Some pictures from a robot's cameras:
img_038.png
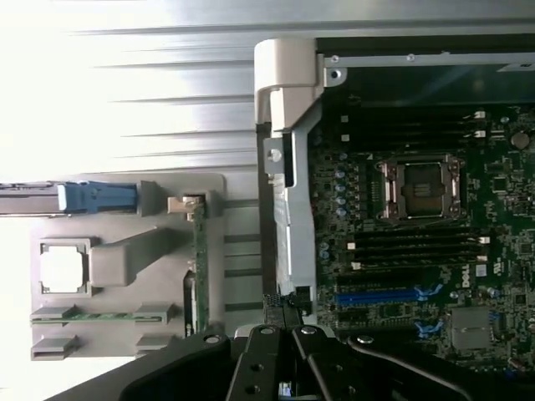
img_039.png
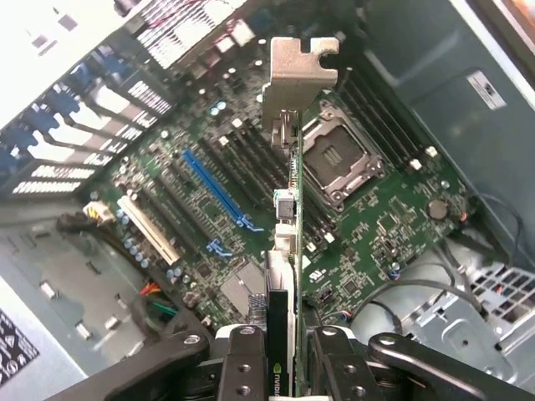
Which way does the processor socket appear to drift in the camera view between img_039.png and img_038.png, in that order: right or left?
right
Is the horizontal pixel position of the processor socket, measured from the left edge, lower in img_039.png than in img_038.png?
yes
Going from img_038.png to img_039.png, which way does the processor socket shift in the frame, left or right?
left
